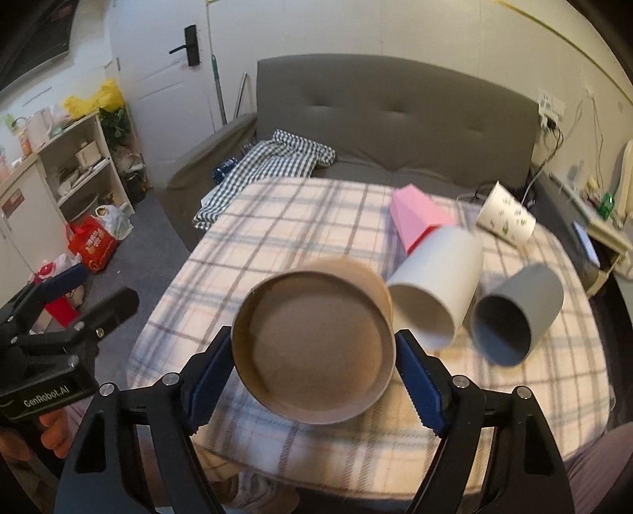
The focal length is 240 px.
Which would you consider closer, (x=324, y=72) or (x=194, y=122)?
(x=324, y=72)

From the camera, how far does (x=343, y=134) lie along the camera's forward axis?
2.744 ft

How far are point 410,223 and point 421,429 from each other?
193 millimetres

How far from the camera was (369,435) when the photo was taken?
143 millimetres

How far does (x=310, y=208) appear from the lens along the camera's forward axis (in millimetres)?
332

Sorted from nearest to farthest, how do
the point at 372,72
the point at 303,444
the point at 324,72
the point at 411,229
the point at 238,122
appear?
the point at 303,444
the point at 411,229
the point at 372,72
the point at 324,72
the point at 238,122

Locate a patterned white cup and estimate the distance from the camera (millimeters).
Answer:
[506, 218], 253 millimeters

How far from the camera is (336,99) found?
755 millimetres

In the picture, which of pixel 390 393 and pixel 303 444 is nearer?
pixel 303 444

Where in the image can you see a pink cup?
(419,218)

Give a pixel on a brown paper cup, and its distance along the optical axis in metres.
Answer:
(313, 348), 0.102 metres

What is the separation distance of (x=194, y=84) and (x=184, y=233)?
89.0 centimetres

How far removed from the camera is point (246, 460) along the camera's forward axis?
0.426 feet

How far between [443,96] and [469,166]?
283 millimetres

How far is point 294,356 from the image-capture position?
102 millimetres

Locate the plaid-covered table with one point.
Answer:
(317,222)

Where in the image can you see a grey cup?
(518, 312)

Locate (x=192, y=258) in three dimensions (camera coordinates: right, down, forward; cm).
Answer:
(-15.2, -0.9, 27.1)

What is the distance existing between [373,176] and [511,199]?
603 mm

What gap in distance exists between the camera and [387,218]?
1.030ft

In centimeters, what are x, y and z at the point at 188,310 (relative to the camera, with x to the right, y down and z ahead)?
(-12.9, 4.6, 22.0)

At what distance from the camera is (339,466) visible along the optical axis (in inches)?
5.03
